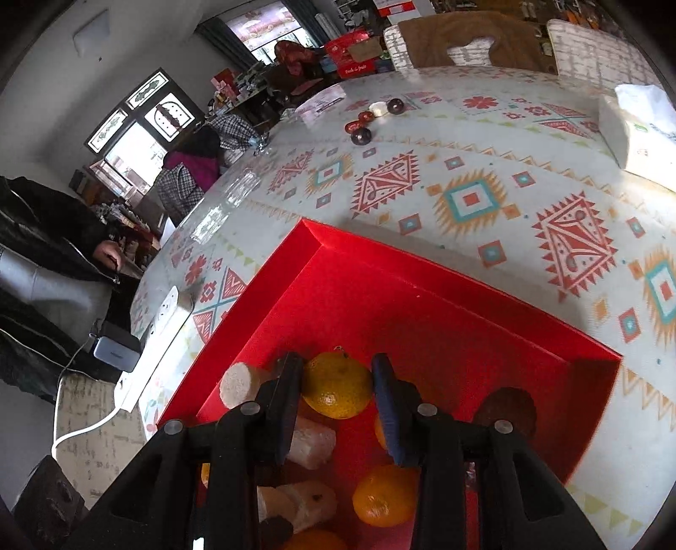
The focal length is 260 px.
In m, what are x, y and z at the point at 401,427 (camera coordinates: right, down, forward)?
(0.021, 0.042, 0.071)

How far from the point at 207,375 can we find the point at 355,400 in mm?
150

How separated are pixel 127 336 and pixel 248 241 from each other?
21.6 cm

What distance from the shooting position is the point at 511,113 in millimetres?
202

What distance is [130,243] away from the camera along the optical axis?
2580mm

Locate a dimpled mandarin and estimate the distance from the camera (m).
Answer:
(338, 391), 0.105 m

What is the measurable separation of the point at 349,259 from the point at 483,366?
125mm

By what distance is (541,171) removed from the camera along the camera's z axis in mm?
151

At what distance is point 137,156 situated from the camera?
312.9 cm

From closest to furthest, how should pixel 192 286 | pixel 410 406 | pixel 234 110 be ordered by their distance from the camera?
pixel 410 406
pixel 192 286
pixel 234 110

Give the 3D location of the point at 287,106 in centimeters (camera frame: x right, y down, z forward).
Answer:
(-56.0, -226.3, 254.3)

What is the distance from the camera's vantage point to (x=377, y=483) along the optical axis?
0.091m

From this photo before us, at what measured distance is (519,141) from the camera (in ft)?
0.583

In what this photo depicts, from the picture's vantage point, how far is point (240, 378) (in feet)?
0.509

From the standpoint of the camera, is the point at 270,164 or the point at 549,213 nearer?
the point at 549,213

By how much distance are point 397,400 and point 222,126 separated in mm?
1100

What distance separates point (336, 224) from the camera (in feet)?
0.778

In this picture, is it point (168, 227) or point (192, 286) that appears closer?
point (192, 286)
